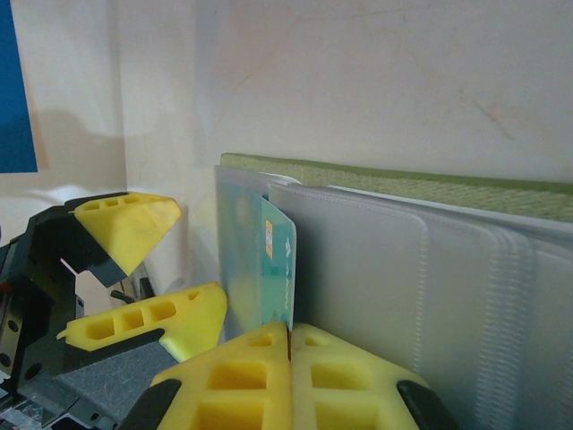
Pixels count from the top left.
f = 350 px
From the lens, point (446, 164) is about seven centimetres away.
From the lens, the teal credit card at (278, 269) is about eleven centimetres away.
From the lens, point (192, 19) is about twenty centimetres away.
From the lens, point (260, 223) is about thirteen centimetres away.
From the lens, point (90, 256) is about twenty-three centimetres away.
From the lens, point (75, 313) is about twenty centimetres away.
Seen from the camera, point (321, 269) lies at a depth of ten centimetres.
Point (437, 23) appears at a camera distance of seven centimetres.
